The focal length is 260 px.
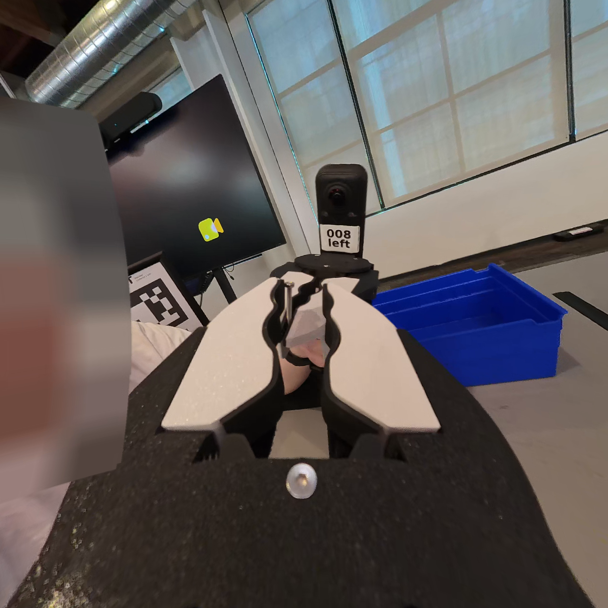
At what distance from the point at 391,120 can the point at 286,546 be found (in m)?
3.03

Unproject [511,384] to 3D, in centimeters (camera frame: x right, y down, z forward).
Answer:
(28.8, 11.2, 35.5)

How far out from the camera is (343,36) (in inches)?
87.57

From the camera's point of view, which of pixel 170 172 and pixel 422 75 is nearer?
pixel 170 172

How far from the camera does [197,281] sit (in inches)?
76.14

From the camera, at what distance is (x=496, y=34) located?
200.0 centimetres

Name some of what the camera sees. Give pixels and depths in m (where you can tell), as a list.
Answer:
- dark monitor (184, 197): 1.691 m
- screw (289, 302)

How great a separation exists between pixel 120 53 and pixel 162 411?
319.7cm

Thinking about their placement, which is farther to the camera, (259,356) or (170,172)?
(170,172)

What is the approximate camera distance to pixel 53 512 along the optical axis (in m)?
0.28

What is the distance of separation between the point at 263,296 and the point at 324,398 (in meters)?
0.05

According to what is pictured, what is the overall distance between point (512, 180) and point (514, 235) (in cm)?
49.7

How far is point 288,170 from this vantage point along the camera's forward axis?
8.955 feet

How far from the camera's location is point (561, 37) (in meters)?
1.92

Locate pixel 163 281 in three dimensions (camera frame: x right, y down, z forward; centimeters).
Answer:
(-42.7, -7.0, 77.7)

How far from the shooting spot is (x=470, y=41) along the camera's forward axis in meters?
2.05

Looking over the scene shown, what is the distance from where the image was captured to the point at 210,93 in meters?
1.43
